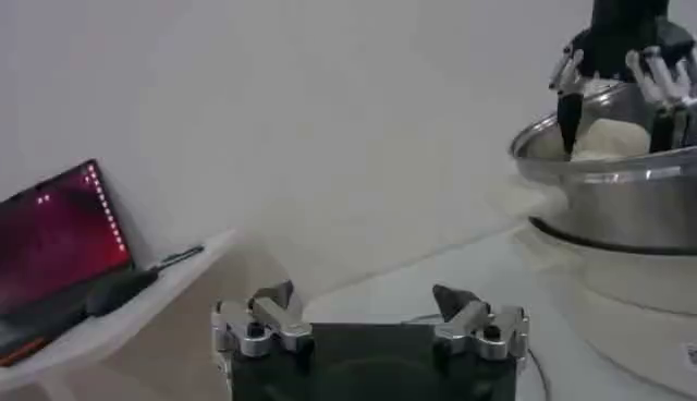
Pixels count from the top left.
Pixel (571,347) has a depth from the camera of three hundred ninety-four millimetres.
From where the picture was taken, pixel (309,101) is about six hundred eighty millimetres away.
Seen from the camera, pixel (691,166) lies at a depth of two hundred nineteen millimetres.
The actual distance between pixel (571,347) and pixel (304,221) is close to five hundred six millimetres.
